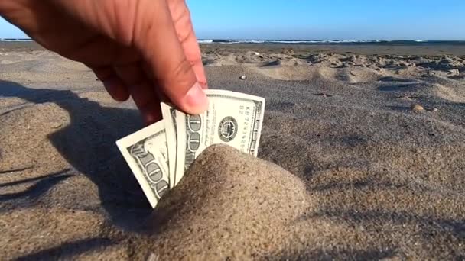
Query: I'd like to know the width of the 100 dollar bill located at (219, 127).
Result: 6.6 cm
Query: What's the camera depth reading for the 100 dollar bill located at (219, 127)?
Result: 41.6 cm
